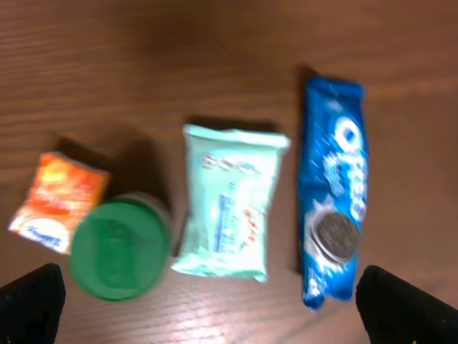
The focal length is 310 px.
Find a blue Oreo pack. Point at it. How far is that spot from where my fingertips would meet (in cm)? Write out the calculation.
Where the fingertips would meet: at (205, 282), depth ≈ 9.5 cm
Blue Oreo pack: at (332, 182), depth ≈ 26.6 cm
Ahead = object depth − fingertip depth = 26.6 − 9.5 = 17.1 cm
Right of the fingertips ≈ 10.8 cm
Down from the fingertips ≈ -2.5 cm
Total distance = √(ahead² + right² + down²) = √(17.1² + 10.8² + (-2.5)²) = 20.4 cm
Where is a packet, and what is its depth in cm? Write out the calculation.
Pixel: (69, 184)
Edge pixels: (41, 242), (77, 162)
Size in the image = √((77 − 41)² + (242 − 162)²) = 88 px
Physical size ≈ 7.0 cm
Distance = focal length × physical size ÷ size in the image = 310 × 7.0 ÷ 88 = 24.7 cm
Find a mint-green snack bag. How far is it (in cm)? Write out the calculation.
Pixel: (232, 156)
Edge pixels: (223, 275), (237, 130)
Size in the image = √((237 − 223)² + (275 − 130)²) = 146 px
Physical size ≈ 12.6 cm
Distance = focal length × physical size ÷ size in the image = 310 × 12.6 ÷ 146 = 26.8 cm
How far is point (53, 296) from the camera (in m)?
0.091
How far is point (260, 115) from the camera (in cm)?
28.9
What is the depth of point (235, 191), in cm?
26.1
